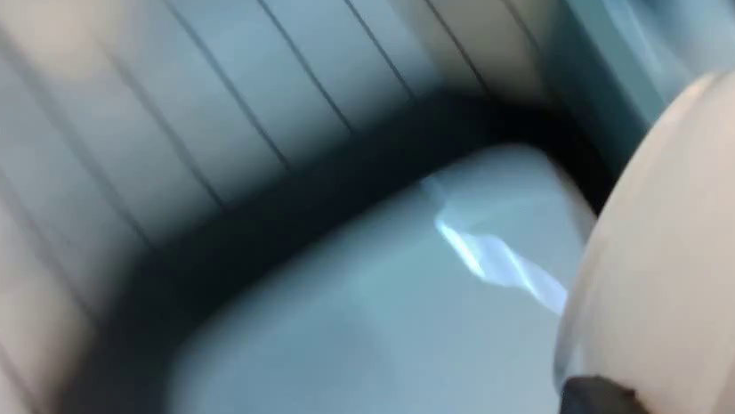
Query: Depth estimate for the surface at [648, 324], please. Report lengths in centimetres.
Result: approximately 10.4 centimetres
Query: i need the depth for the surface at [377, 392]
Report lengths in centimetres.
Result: approximately 37.5 centimetres
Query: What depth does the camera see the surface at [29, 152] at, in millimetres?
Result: approximately 355 millimetres
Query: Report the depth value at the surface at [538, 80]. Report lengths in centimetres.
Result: approximately 42.7 centimetres
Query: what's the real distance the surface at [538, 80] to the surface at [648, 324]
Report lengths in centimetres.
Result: approximately 33.7 centimetres
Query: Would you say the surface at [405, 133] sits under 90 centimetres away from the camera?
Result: yes
